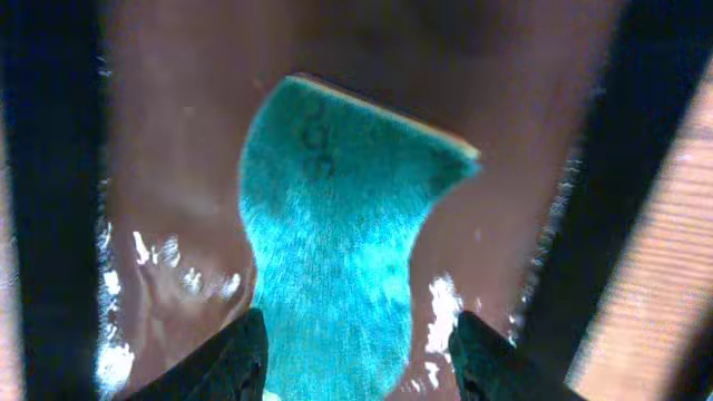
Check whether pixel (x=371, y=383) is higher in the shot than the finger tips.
No.

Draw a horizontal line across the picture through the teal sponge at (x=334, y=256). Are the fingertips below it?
Yes.

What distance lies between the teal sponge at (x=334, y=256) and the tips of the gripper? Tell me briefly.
3.6 cm, roughly.

